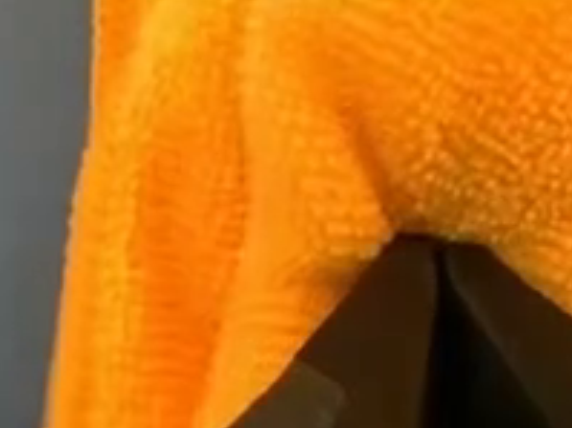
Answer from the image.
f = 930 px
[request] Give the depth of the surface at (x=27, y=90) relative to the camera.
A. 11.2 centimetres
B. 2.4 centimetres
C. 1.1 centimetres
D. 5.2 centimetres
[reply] A. 11.2 centimetres
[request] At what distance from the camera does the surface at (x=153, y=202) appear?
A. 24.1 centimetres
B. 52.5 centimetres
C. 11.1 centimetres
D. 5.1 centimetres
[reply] C. 11.1 centimetres
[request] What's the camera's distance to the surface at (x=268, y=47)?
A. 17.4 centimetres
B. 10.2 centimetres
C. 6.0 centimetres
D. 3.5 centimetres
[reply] B. 10.2 centimetres
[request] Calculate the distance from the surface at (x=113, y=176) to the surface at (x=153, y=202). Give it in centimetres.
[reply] 0.6 centimetres
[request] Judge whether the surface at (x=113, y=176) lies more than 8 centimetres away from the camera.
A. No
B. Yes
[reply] B. Yes
